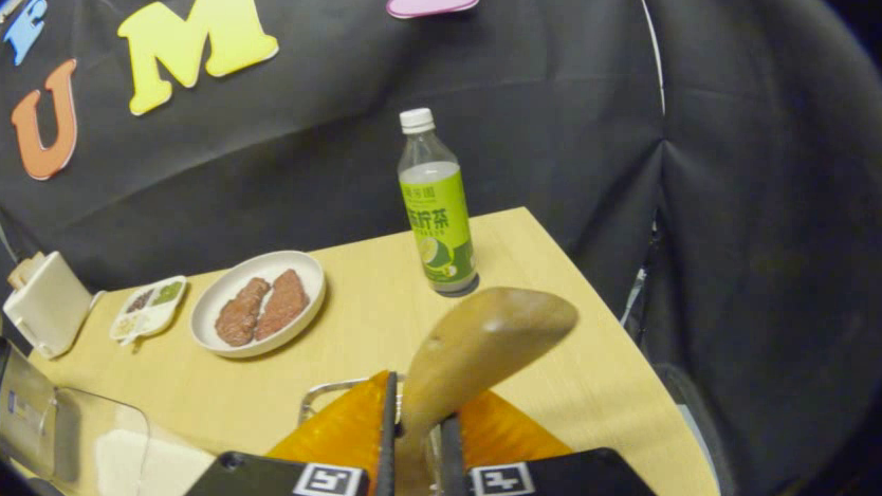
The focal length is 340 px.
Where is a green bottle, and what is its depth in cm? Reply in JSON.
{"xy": [427, 167], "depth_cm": 30.9}
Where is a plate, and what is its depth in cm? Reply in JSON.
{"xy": [263, 268], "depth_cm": 47.8}
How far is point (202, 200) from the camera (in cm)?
59.3
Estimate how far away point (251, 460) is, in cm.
6.3
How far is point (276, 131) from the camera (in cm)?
55.8
